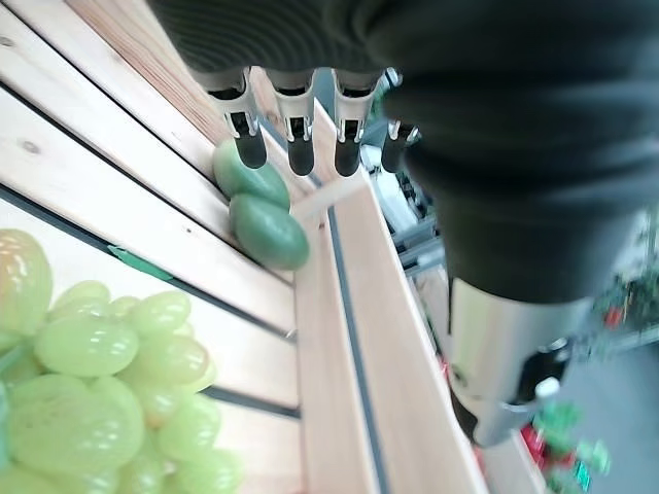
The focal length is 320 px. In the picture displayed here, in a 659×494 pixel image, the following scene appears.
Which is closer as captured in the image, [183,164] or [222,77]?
[222,77]

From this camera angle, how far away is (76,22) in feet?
0.889

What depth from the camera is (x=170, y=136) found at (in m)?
0.310

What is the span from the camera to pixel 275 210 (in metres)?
0.324

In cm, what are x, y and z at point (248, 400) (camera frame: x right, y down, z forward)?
(-6.5, 10.0, 23.7)

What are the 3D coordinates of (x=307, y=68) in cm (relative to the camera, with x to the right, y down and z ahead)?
(-0.7, -4.6, 7.5)

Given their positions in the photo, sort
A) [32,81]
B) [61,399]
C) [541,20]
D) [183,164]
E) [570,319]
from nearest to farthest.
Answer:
1. [541,20]
2. [570,319]
3. [61,399]
4. [32,81]
5. [183,164]

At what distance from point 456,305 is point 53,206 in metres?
0.223

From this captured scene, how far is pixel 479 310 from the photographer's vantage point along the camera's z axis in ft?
0.252

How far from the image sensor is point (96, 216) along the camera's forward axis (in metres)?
0.206

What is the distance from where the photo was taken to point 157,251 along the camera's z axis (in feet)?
0.761

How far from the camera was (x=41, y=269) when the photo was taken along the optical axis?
13.4 cm

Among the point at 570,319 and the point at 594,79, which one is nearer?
the point at 594,79

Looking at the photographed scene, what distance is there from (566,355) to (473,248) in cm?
4.1

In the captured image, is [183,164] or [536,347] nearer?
[536,347]

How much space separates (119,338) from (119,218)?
13.2 cm

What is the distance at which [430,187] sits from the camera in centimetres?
6.8

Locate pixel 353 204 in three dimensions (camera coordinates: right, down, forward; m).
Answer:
(0.020, -0.074, 0.386)

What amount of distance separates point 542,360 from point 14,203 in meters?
0.244

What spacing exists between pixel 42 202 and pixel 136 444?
5.81 inches

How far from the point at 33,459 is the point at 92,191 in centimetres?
16.8

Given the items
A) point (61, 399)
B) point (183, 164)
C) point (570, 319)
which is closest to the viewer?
point (570, 319)

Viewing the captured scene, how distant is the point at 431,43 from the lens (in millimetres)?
52
